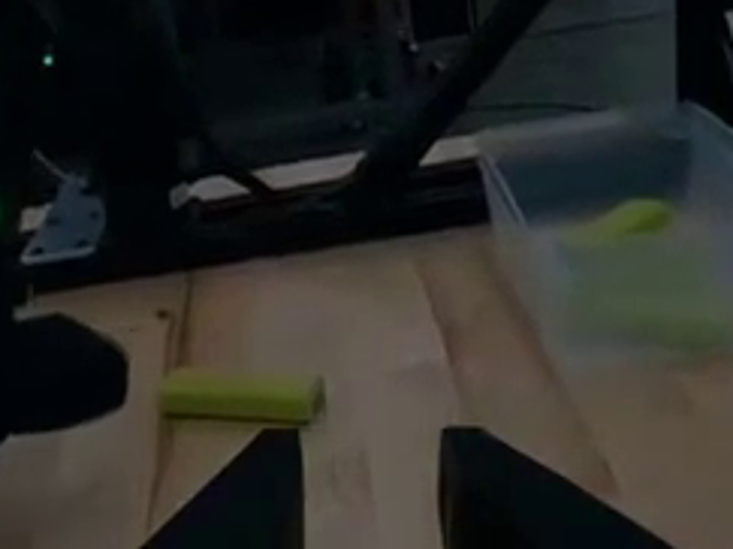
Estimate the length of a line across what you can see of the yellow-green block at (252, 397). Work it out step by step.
True size ≈ 8.0 cm
Edge pixels: (161, 391), (323, 402)
Apparent size = √((323 - 161)² + (402 - 391)²) = 162 px
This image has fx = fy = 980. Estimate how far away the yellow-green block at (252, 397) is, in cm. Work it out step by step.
Distance from the camera = focal length · true size / apparent size = 980 · 8.0 / 162 = 48.4 cm
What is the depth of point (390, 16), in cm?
286.8
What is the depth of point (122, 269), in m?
0.627
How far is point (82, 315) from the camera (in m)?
0.594
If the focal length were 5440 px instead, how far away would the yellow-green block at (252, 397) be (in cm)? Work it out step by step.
Distance from the camera = focal length · true size / apparent size = 5440 · 8.0 / 162 = 268.6 cm
